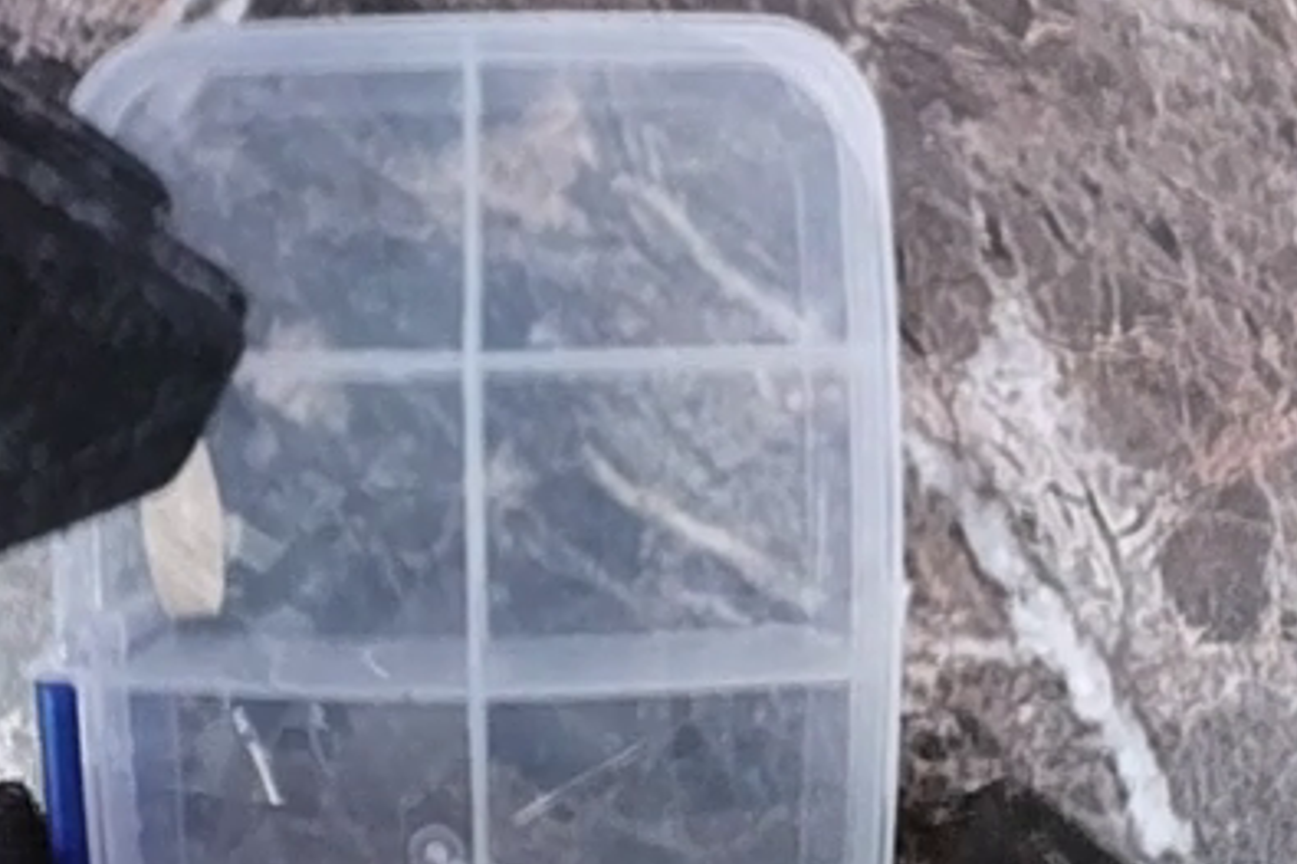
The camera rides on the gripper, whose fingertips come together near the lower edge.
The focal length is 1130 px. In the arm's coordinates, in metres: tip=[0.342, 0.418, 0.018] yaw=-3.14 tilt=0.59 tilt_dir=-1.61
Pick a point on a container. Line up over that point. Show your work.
Container: pixel (513, 763)
Spot straight below the gripper: (505, 854)
Gap right in the picture ~ 0.001 m
Gap up in the picture ~ 0.009 m
Picture right, in the arm's axes = (cos(yaw), sin(yaw)) = (cos(-3.14), sin(-3.14)) = (-1.000, -0.002)
Picture up, in the arm's axes = (-sin(yaw), cos(yaw)) = (0.002, -1.000)
Move = gap right * picture right + gap up * picture up = 0.001 * (-1.000, -0.002) + 0.009 * (0.002, -1.000) = (-0.001, -0.009) m
Goal = tip + move = (0.342, 0.418) + (-0.001, -0.009) = (0.341, 0.409) m
Length of the move = sqrt((-0.001)**2 + (-0.009)**2) = 0.009 m
Already lined up (within 0.02 m)? 0.009 < 0.02, so yes
